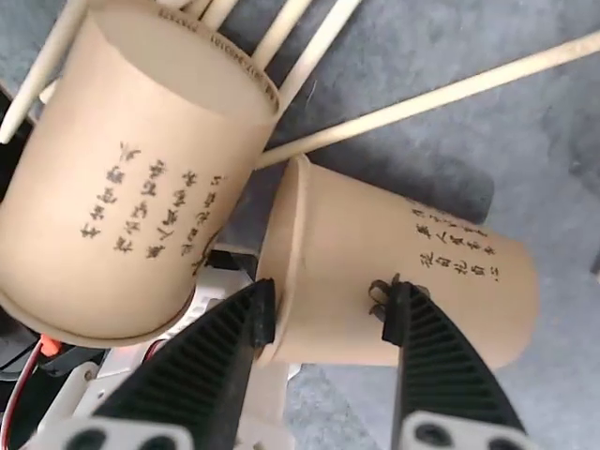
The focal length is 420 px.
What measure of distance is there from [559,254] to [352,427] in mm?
177

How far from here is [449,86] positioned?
142 mm

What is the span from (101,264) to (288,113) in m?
0.082

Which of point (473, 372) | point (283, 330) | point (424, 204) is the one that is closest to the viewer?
point (473, 372)

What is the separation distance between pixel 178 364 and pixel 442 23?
12.3 centimetres

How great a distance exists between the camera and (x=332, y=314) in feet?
0.433

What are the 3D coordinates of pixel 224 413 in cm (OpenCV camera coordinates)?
(-1.8, 4.0, 8.9)

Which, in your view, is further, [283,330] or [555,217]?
[555,217]

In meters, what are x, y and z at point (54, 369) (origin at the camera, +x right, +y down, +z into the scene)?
(-0.133, 0.075, 0.220)

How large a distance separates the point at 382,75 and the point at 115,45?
0.276ft

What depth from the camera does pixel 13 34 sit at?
5.78 inches

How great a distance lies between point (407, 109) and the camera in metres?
0.148

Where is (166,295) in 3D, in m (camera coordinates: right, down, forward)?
(-0.044, 0.021, 0.129)

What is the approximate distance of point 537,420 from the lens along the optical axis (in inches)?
10.26

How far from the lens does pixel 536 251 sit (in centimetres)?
18.3

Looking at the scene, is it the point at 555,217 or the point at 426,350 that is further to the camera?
the point at 555,217

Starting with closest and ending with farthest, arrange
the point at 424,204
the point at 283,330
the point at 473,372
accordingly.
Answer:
the point at 473,372
the point at 283,330
the point at 424,204

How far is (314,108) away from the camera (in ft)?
0.501

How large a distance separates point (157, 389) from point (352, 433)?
9.39 inches

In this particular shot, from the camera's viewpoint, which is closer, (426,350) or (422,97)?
(426,350)

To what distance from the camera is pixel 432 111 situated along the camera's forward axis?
0.149 metres

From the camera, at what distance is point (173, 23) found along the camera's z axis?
0.382 feet

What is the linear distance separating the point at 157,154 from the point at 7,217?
0.045 metres
